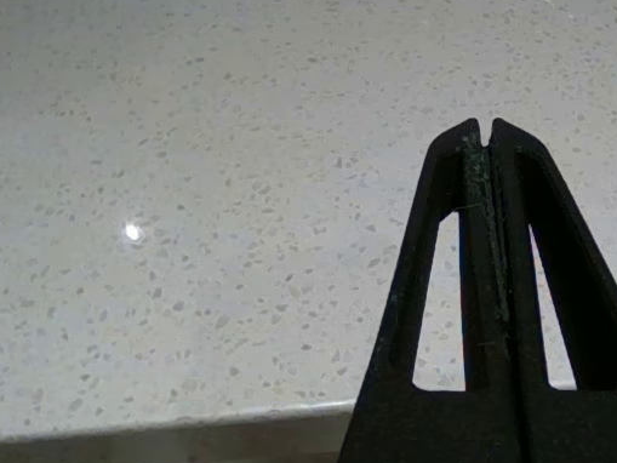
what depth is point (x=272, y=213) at 31.3cm from the camera.
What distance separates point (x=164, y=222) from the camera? 31.4cm from the camera.
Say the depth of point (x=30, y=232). The camera is 31.6cm from point (x=30, y=232).
